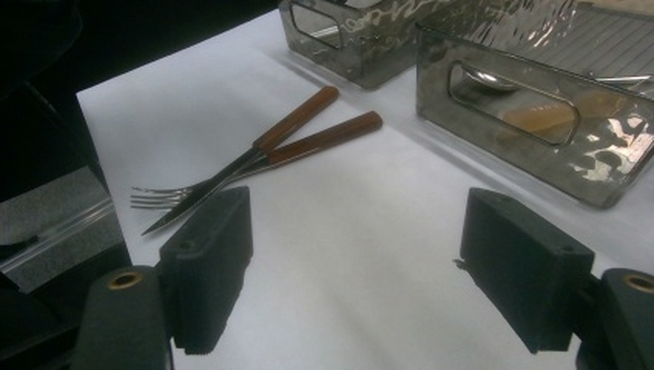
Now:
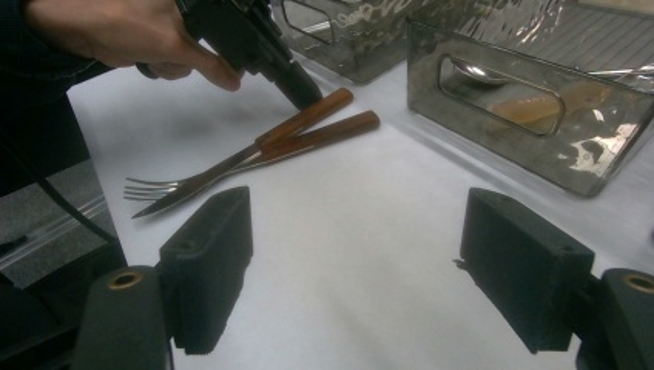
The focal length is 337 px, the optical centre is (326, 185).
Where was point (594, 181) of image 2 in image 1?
[610, 192]
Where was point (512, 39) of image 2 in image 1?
[524, 44]
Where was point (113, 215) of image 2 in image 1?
[119, 216]
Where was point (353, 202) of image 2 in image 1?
[361, 211]
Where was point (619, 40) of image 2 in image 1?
[635, 45]
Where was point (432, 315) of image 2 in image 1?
[441, 329]
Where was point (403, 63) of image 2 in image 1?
[412, 69]
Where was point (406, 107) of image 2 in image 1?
[415, 113]
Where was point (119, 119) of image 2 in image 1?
[128, 123]
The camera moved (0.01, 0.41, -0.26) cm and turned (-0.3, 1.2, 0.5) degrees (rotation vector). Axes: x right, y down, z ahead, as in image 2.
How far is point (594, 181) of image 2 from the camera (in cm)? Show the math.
In image 1: (610, 192)
Lens distortion: small
With the camera's turn undone = (610, 192) rotated by (0.3, -1.2, -0.5) degrees = (598, 188)
Disparity in y = 188 − 181 = 7 px, too small to triangulate
Estimated depth ≈ 19.4 cm
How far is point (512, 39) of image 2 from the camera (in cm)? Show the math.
In image 1: (524, 44)
Lens distortion: small
With the camera's turn undone = (524, 44) rotated by (0.3, -1.2, -0.5) degrees = (514, 42)
Disparity in y = 42 − 39 = 3 px, too small to triangulate
Estimated depth ≈ 33.0 cm
